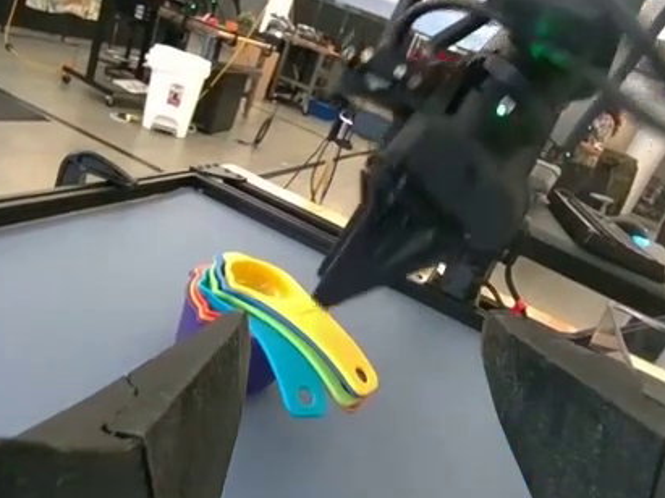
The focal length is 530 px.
1. Which one is closer up, the spot at (178, 485) or the spot at (413, 227)?
The spot at (178, 485)
2. For the log: distance between the spot at (144, 316) and the spot at (610, 392) (centimeters)?
Approximately 37 centimetres
3. What's the distance from my viewpoint to the spot at (450, 442) (centimeters)?
Approximately 39 centimetres
4. Compare the spot at (610, 392) with the spot at (251, 481): which one is closer to the camera?
The spot at (610, 392)
